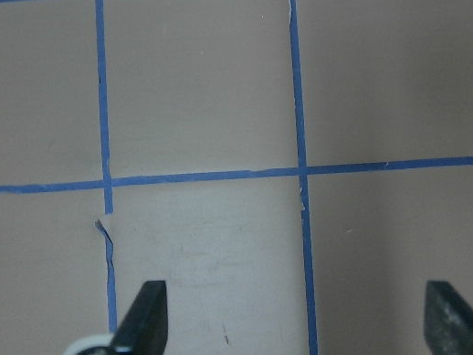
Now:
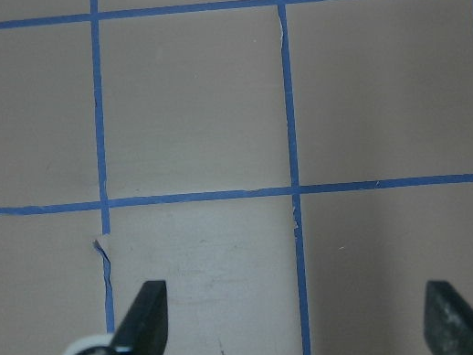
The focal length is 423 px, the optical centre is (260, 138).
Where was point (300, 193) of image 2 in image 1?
[308, 174]
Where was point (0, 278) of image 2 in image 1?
[0, 258]
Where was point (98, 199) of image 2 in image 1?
[100, 177]
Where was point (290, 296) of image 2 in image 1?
[296, 279]
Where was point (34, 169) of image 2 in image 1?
[35, 147]
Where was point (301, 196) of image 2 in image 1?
[308, 177]
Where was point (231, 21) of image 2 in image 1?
out of view
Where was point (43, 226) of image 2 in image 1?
[44, 205]
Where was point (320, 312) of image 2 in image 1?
[327, 296]
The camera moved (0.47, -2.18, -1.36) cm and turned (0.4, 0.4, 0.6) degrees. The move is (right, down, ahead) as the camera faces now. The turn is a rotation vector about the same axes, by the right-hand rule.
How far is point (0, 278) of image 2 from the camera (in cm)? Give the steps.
Same point in image 1: (0, 258)
Lens distortion: small
With the camera's turn undone = (0, 258) rotated by (-0.4, -0.4, -0.6) degrees = (-3, 264)
Disparity in y = 264 − 278 = -14 px
Pixels from centre = 264 − 138 = 126 px
Depth = (focal length × move down − pixels from centre × move ahead) / disparity = (423 × (-2.18) − 126 × (-1.36)) / (-14) = (-922.14 − (-171.36)) / (-14) = -750.78 / (-14) = 53.6 cm
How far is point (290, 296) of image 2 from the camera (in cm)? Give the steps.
Same point in image 1: (296, 279)
Lens distortion: small
With the camera's turn undone = (296, 279) rotated by (-0.4, -0.4, -0.6) degrees = (295, 282)
Disparity in y = 282 − 296 = -14 px
Pixels from centre = 282 − 138 = 144 px
Depth = (focal length × move down − pixels from centre × move ahead) / disparity = (423 × (-2.18) − 144 × (-1.36)) / (-14) = (-922.14 − (-195.84)) / (-14) = -726.3 / (-14) = 51.9 cm
